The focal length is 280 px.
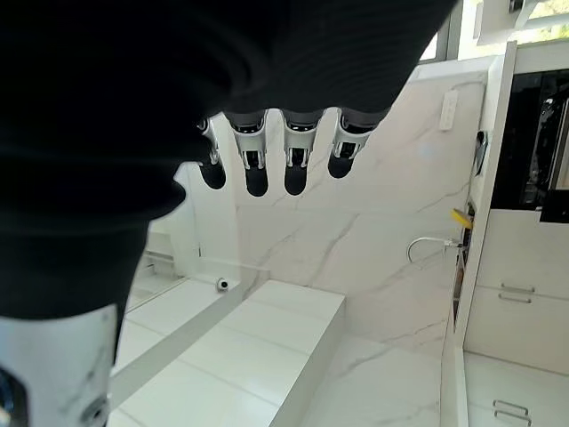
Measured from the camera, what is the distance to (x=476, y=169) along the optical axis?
1492mm

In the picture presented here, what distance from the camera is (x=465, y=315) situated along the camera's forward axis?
4.702ft

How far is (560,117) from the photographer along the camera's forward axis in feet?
3.624

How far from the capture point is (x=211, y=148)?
86mm

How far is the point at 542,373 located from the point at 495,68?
4.906 ft

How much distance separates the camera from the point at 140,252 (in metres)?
0.071

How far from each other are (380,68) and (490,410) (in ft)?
5.563

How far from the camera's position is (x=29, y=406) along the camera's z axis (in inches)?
1.84

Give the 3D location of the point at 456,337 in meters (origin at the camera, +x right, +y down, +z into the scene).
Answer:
(0.982, 0.596, 1.495)

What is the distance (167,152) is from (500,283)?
1.733 meters

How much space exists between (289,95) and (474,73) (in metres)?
2.057

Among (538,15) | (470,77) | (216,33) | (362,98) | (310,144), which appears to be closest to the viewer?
(216,33)

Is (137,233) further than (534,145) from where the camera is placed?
No

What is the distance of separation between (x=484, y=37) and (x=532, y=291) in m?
1.204

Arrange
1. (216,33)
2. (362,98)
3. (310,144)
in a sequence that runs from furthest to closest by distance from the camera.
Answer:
(310,144) > (362,98) > (216,33)

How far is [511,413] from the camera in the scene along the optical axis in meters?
1.189

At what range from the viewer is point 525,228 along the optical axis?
1253 mm

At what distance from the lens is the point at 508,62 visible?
3.678 ft

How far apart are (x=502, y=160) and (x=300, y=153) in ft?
4.854

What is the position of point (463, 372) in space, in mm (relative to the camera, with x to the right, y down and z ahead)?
(945, 725, 1382)

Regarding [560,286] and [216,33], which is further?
[560,286]

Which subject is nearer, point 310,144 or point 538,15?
point 310,144

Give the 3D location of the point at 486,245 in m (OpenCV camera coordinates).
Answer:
(1.023, 0.095, 1.339)
